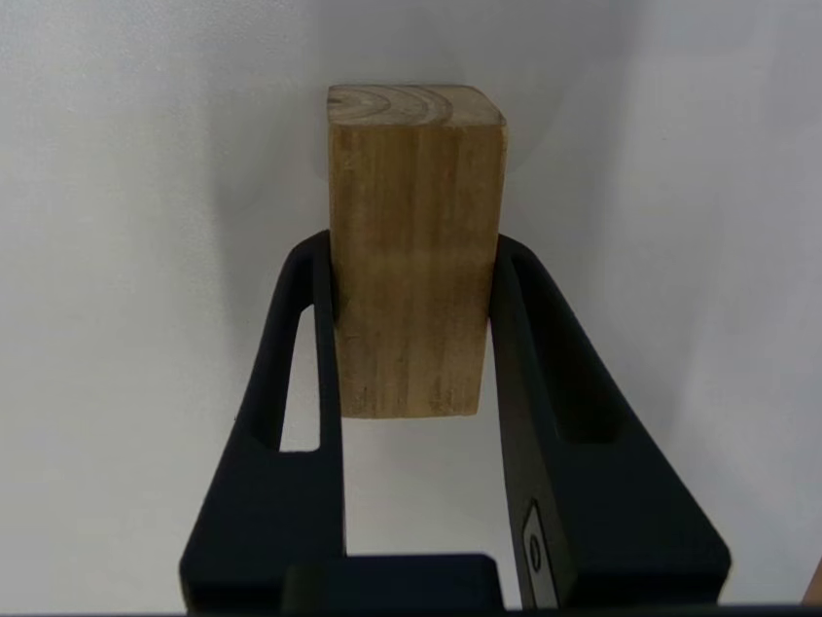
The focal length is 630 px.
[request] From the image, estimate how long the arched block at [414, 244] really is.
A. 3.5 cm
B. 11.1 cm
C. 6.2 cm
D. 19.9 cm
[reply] C. 6.2 cm
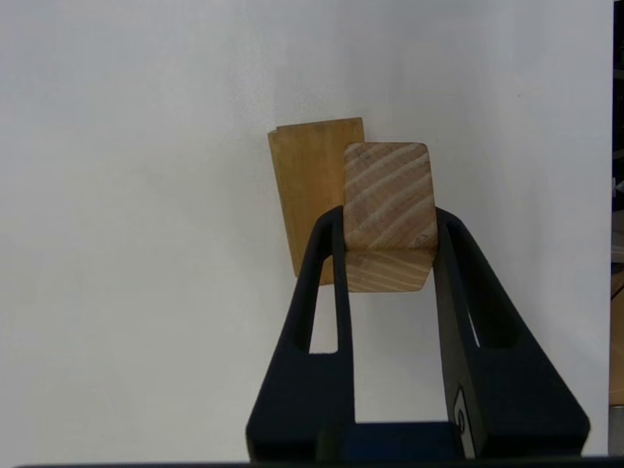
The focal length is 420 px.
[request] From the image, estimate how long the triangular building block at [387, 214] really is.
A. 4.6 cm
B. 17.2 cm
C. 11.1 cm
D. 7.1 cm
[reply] A. 4.6 cm
